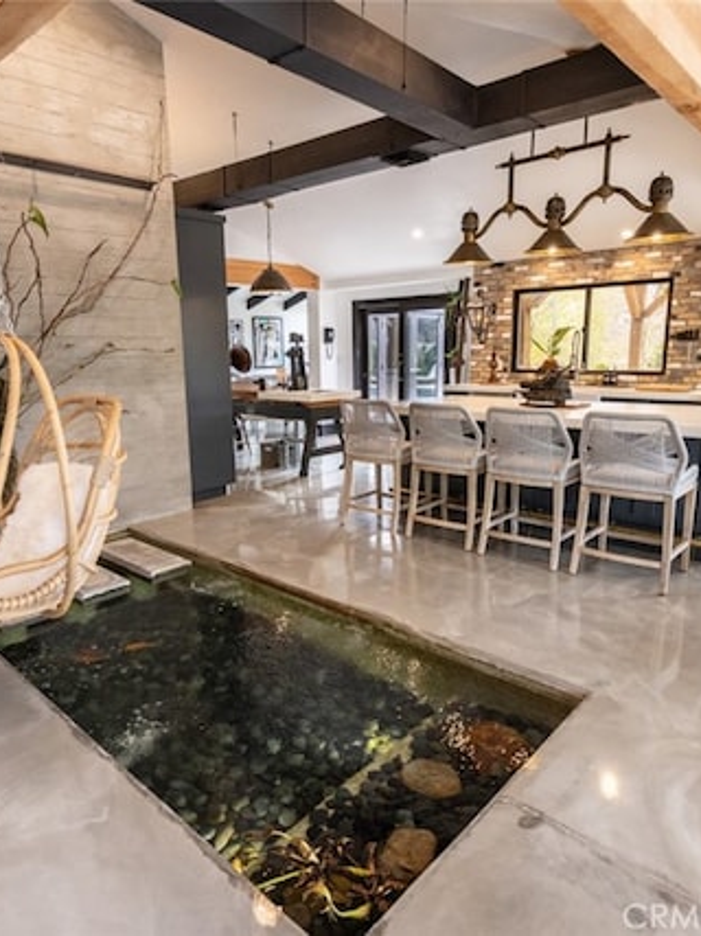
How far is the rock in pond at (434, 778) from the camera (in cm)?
206.4
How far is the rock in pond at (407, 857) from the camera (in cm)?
177.8
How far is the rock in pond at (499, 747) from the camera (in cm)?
220.5
